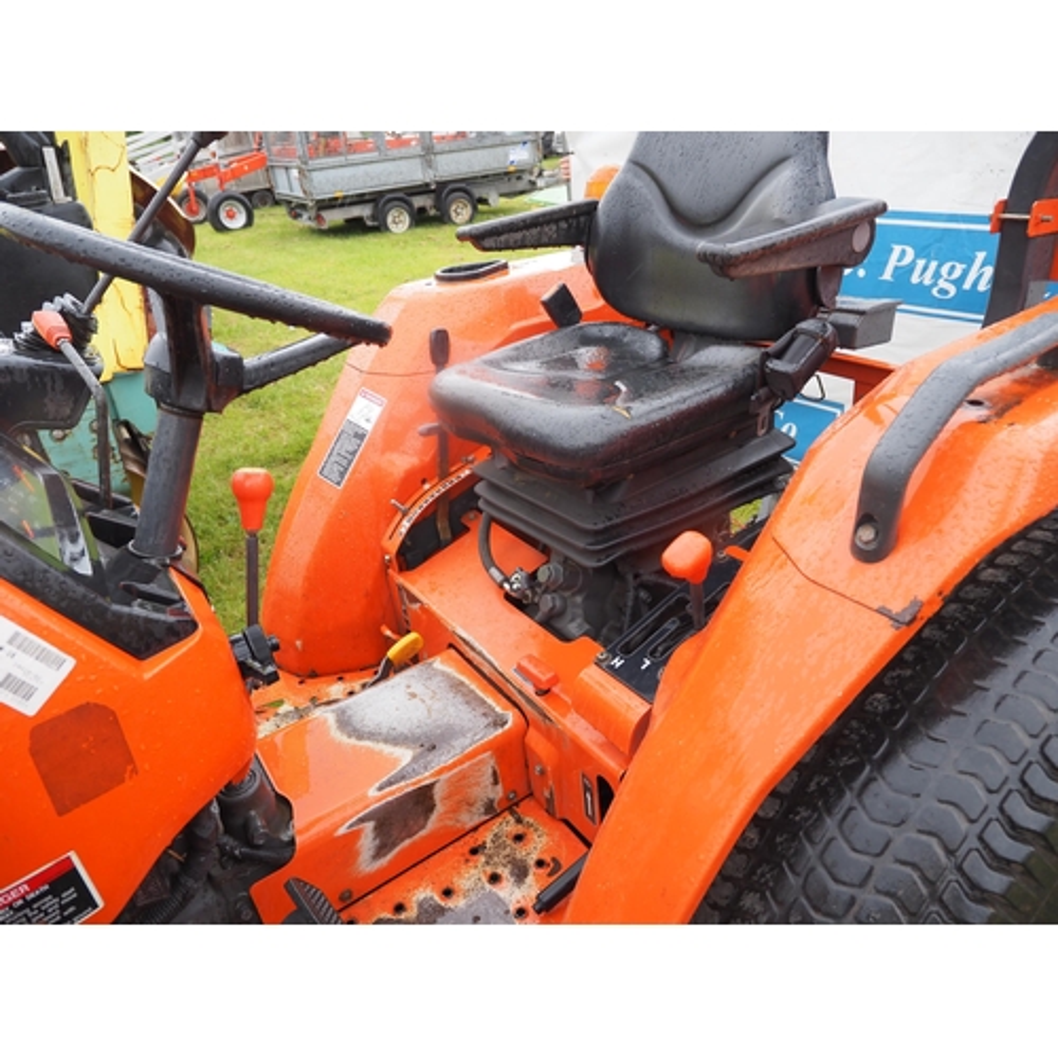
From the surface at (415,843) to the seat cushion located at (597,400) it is 0.71m.
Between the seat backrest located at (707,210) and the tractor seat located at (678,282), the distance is 0.13m.
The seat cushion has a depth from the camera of 2.03m.
